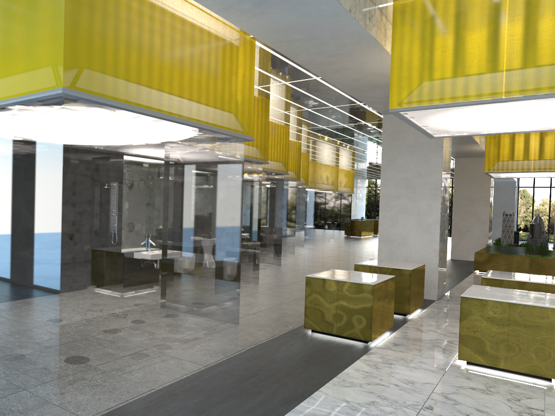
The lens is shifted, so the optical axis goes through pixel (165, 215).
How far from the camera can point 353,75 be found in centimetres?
990

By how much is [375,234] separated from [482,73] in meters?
42.3

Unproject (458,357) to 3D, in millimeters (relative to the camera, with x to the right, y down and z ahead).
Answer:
(4769, 2328, 7539)

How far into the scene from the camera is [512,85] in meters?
6.60

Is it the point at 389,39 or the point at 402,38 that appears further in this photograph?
the point at 389,39

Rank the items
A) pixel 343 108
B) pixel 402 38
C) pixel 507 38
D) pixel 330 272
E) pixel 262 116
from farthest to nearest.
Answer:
pixel 343 108 > pixel 262 116 > pixel 330 272 > pixel 402 38 > pixel 507 38

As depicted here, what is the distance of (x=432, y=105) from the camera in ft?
23.8

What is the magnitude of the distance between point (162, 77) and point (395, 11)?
13.1 ft

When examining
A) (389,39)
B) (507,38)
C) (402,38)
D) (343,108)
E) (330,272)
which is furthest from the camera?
(343,108)

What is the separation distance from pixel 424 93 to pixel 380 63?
1.99 meters

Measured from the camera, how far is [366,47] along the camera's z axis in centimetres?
818

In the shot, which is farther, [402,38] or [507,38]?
[402,38]

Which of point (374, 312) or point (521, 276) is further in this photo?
point (521, 276)

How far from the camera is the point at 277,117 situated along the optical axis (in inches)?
690

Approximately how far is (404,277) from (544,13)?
20.1 ft

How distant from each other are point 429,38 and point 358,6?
51.2 inches

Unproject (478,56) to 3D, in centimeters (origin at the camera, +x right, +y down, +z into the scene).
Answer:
(466, -236, 687)

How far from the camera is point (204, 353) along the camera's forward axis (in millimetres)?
7741

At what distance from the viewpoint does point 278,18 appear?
703 centimetres

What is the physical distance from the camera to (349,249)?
2863 cm

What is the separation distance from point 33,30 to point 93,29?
32.5 inches

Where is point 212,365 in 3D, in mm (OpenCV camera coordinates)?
(732, 2347, 7193)

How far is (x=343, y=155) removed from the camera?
96.1ft
